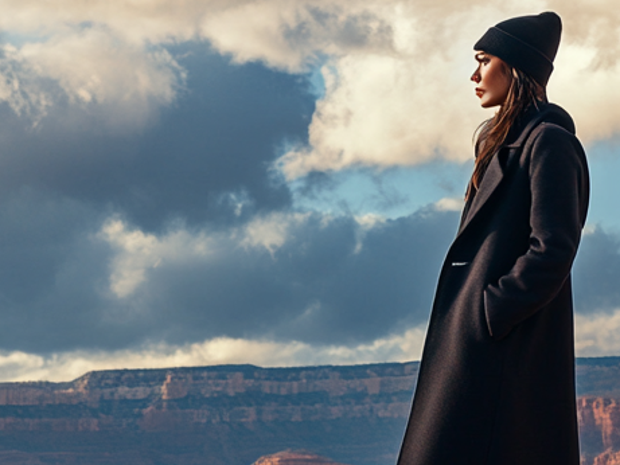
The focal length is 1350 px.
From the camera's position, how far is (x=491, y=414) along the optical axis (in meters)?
3.89

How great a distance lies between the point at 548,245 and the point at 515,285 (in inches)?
5.9

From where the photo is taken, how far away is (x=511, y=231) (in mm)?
4019

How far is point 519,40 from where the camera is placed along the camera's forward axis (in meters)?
4.29

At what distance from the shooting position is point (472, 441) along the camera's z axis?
12.8 ft

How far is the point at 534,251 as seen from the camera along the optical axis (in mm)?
3800

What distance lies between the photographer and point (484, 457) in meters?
3.87

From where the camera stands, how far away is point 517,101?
4240 mm

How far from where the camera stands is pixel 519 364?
3.91 m

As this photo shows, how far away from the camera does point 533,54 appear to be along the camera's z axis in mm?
4275

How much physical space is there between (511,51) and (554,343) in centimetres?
95

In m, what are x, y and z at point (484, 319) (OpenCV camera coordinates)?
(0.51, 0.25, 3.90)

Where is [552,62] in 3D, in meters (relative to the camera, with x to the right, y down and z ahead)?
(0.77, -0.54, 4.29)

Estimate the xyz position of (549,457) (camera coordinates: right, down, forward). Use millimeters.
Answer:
(699, 657, 3888)
